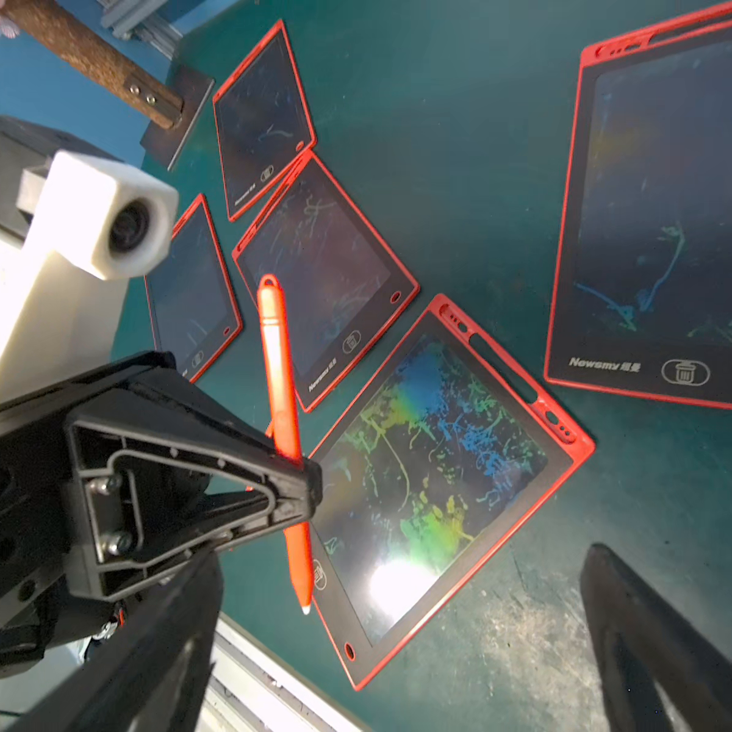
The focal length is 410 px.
gripper-frame offset to the stylus at pixel 271,298? Round it. Reply in plain English. The hand-frame displacement from the fingertips to the stylus at pixel 271,298 is 5 centimeters left, 4 centimeters up and 7 centimeters forward.
How do I reposition the tool tip sideways and up or down so it's aimed at the writing tablet at pixel 723,288? Round it. Reply in plain English. To face the writing tablet at pixel 723,288 head-on, the hand should translate 17 centimeters right and 2 centimeters up.
how far ahead along the gripper direction is the writing tablet at pixel 723,288
Round it. Reply in plain English. The axial distance from the jaws to the writing tablet at pixel 723,288 is 15 centimeters.
